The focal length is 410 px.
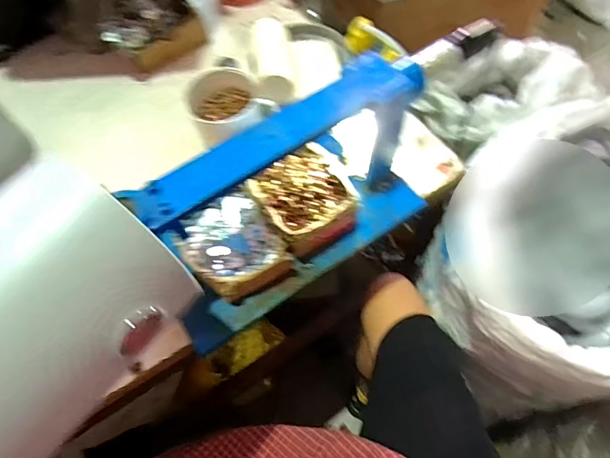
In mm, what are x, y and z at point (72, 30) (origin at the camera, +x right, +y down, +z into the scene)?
(-415, -354, 738)

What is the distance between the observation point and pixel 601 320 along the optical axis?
51.6 centimetres

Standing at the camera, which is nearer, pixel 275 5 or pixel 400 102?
pixel 400 102

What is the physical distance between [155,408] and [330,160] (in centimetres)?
73.4

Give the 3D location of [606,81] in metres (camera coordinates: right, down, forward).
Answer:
(1.049, -0.511, 1.437)

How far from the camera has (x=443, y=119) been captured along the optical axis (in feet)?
2.723

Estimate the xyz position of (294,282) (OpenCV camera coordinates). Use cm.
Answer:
(-1.3, 6.9, 53.8)

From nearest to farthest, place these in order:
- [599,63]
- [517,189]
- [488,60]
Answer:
[517,189] < [488,60] < [599,63]

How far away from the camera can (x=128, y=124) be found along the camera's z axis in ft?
2.270

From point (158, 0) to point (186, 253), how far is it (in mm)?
482

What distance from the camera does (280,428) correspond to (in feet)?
2.027

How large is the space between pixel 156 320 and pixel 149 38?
1.885 ft

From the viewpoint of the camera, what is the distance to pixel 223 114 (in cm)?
63.0

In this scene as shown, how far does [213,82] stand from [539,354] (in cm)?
57.4

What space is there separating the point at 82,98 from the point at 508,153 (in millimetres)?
709

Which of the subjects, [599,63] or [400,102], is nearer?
[400,102]

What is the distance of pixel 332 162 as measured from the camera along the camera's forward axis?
541 millimetres

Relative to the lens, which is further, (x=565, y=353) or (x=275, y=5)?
(x=275, y=5)

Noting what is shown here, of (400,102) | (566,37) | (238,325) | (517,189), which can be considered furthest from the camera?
(566,37)

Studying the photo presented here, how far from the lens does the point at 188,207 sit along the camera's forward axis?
1.320ft

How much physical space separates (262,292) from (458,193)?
0.318m

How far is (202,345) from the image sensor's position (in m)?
0.505

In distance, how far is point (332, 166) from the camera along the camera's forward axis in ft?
1.773
